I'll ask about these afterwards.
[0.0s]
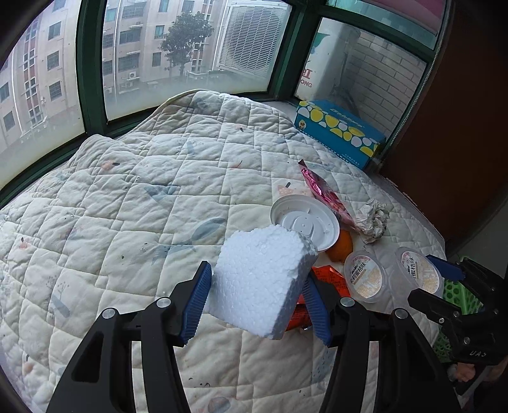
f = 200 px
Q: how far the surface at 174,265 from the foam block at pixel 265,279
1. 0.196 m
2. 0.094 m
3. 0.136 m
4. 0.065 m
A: 3
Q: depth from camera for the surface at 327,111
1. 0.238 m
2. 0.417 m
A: 2
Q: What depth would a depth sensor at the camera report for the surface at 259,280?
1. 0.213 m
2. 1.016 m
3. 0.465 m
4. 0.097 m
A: 4
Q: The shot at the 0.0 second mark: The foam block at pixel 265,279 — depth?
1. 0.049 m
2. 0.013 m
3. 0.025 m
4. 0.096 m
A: 4
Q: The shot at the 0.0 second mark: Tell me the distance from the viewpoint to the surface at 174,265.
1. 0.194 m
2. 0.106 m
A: 1
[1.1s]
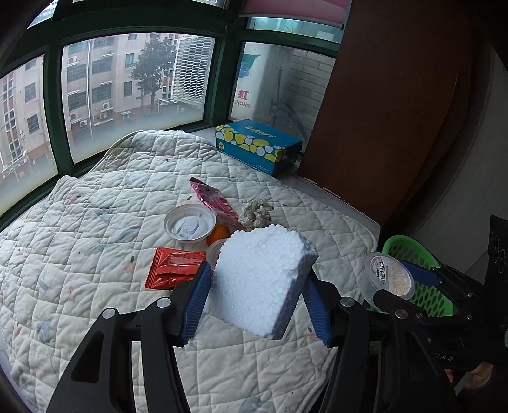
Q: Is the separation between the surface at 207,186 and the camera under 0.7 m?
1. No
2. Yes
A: 2
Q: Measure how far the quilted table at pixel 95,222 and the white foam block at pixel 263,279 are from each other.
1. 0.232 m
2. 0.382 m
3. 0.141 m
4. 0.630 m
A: 2
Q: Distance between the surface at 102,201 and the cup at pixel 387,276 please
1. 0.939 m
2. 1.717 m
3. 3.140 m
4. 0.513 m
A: 4
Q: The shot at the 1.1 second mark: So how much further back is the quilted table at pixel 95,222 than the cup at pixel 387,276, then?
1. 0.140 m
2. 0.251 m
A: 1
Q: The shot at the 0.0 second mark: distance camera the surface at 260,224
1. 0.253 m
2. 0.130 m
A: 1
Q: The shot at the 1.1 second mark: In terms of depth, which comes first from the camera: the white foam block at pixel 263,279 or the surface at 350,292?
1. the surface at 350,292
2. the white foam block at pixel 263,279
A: 2
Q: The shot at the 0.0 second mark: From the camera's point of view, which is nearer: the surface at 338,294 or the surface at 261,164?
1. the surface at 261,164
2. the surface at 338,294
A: 2
